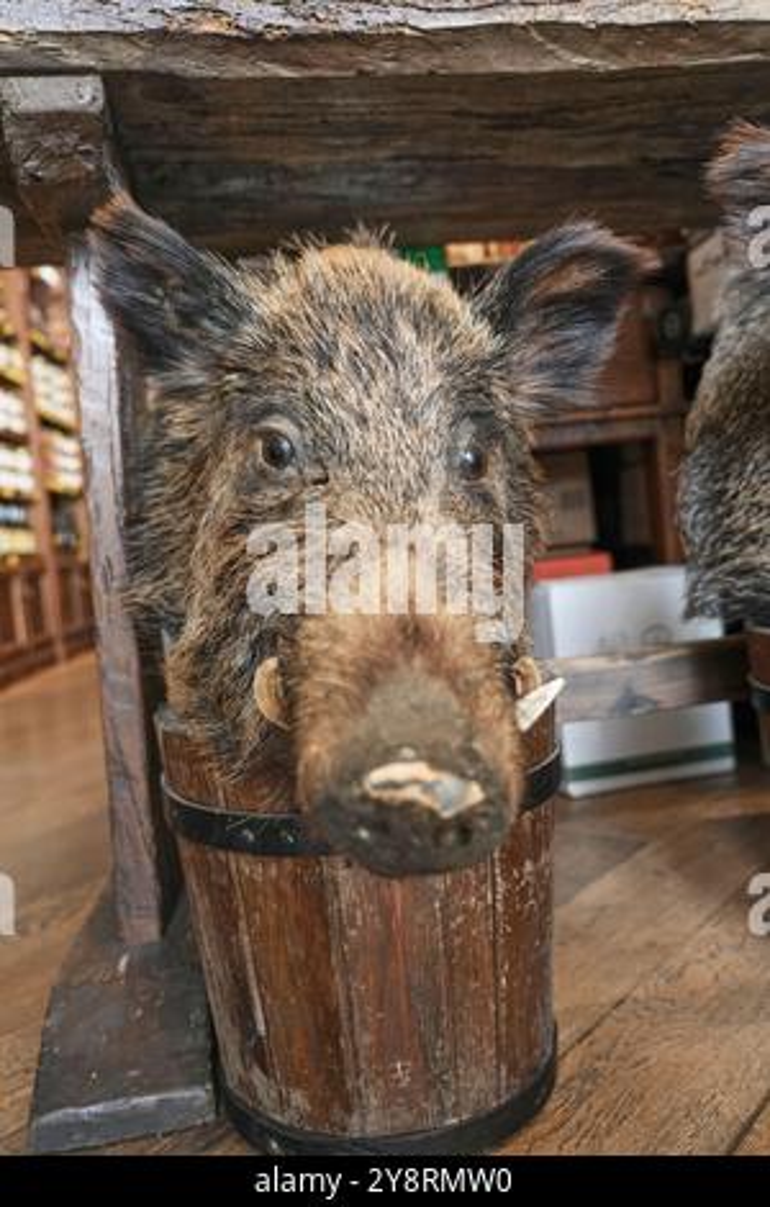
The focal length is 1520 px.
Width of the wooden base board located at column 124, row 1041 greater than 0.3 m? no
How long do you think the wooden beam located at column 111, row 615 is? 0.7 m
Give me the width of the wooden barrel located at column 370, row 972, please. 0.4 m
